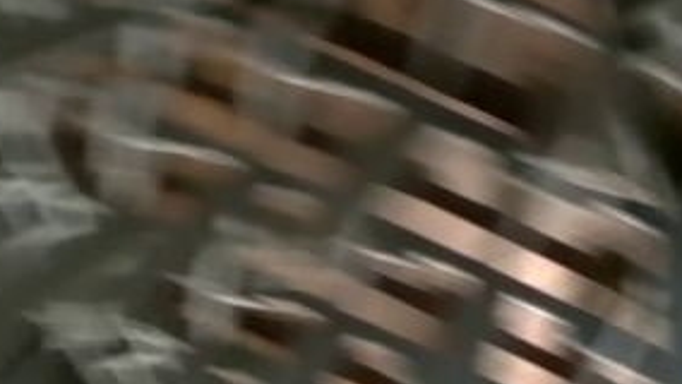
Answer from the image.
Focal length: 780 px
(1) please estimate depth for the surface at <488, 214>
I need it in mm.
Solution: Roughly 221 millimetres
(2) how far is it the surface at <488, 214> to the surface at <455, 80>
I need it in mm.
Solution: Roughly 41 millimetres
(3) Which is nearest the camera out of the surface at <13, 178> and the surface at <627, 106>?
Solution: The surface at <627, 106>
(4) Give the 3D distance separating the surface at <13, 178> and the surface at <553, 44>. I need it in mm.
Solution: Roughly 176 millimetres
(5) Give me the range from the camera to the surface at <455, 80>. I need it in mm.
Solution: Roughly 207 millimetres
(6) In this picture, how far from the camera is the surface at <431, 296>? I need it in mm.
Solution: Roughly 241 millimetres
(7) I'd like the distance from the camera to the surface at <495, 315>. I need it in mm.
Solution: Roughly 236 millimetres
